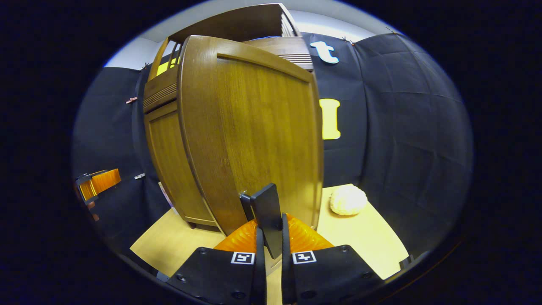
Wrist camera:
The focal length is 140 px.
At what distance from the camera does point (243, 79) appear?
~12.3 cm
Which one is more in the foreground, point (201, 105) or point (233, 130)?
point (201, 105)
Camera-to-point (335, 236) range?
~40.8 cm
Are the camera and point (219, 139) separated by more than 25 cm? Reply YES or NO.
NO
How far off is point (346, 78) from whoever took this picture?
~77.8 cm
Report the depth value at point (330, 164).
~100.5 cm
